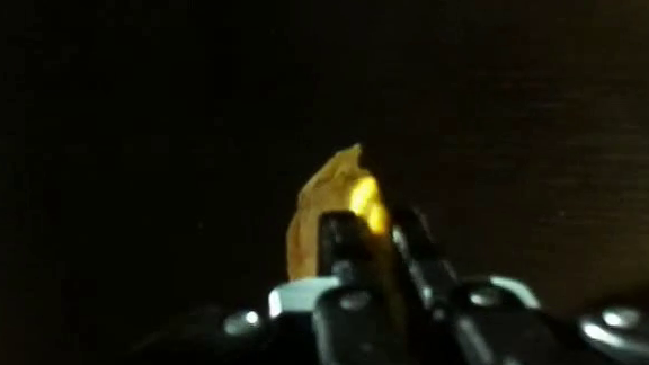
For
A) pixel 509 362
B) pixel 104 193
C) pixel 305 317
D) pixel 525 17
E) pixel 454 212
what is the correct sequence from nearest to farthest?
pixel 509 362 → pixel 305 317 → pixel 525 17 → pixel 454 212 → pixel 104 193

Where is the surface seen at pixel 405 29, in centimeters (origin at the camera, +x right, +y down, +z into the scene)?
(2.6, -5.0, 27.5)

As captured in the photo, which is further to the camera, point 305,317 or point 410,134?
point 410,134

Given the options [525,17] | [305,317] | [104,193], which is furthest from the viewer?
[104,193]

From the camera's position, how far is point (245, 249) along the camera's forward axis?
1.002 feet

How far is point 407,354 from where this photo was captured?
0.108 meters

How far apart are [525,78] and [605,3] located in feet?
0.104

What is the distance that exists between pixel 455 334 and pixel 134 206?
0.203 m

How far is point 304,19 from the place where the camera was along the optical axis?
279 mm

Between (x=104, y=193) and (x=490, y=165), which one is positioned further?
(x=104, y=193)

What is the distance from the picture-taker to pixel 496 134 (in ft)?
0.916

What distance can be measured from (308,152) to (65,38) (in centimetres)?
9.9

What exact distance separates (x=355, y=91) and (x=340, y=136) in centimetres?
1.6

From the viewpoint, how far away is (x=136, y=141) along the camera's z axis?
301 mm

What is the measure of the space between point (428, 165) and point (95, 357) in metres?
0.156

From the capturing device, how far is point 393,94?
0.281 metres

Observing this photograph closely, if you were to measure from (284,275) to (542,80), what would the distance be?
11.2 cm

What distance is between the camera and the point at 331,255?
6.04 inches

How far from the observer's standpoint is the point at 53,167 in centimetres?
31.0

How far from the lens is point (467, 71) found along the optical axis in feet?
0.903

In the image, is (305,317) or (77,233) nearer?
(305,317)

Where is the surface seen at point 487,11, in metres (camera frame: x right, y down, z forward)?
(0.051, -0.054, 0.269)

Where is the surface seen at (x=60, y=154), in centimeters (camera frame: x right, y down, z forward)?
(-10.1, -1.1, 30.8)
